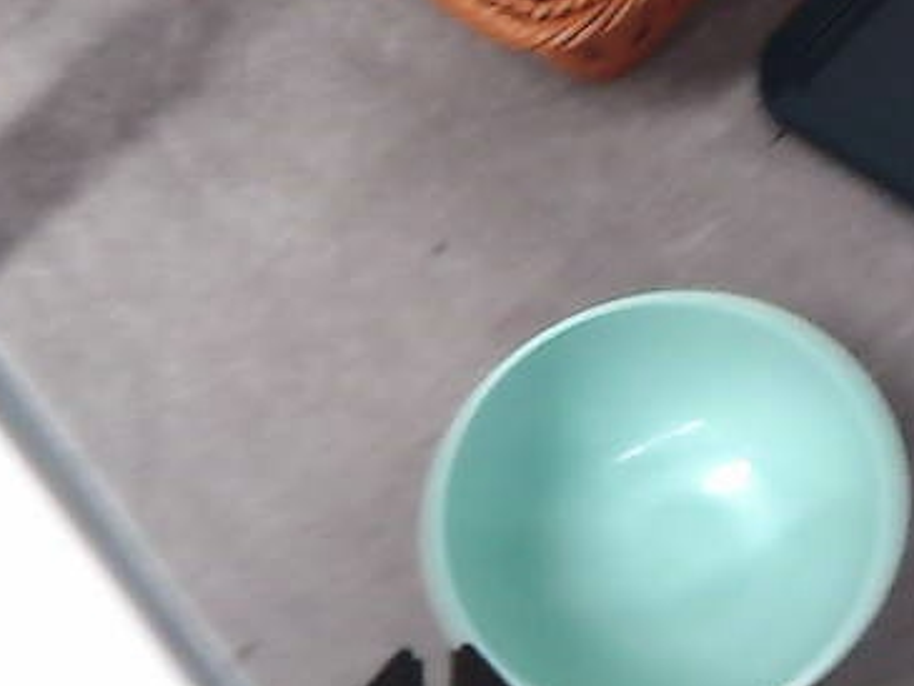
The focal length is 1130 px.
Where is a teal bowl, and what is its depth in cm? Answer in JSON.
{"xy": [669, 499], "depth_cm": 34.3}
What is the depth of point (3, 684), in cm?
40.0
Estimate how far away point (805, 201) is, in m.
0.369
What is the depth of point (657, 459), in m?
0.345
